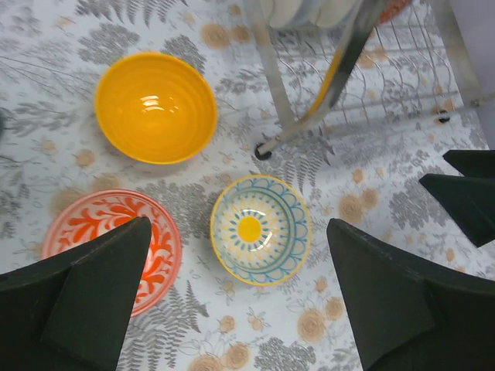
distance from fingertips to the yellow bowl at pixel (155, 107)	256 millimetres
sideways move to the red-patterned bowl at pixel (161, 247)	left 81 millimetres
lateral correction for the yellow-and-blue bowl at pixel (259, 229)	right
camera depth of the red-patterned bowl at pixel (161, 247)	308 millimetres
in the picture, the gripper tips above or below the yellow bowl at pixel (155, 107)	below
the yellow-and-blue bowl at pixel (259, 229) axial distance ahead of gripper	123 millimetres
